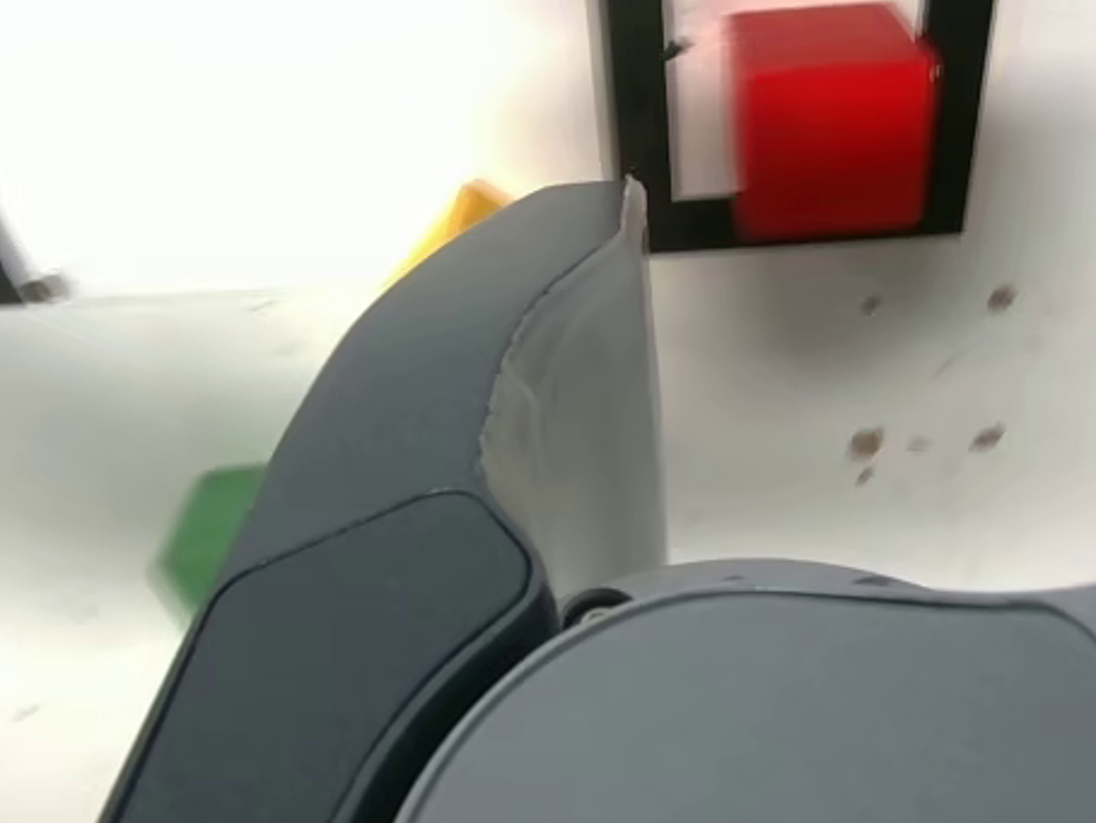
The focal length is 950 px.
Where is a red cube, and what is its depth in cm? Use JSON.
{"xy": [829, 83], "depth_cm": 19.5}
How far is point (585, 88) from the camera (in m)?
0.239
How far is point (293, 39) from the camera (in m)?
0.231
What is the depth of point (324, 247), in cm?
26.3
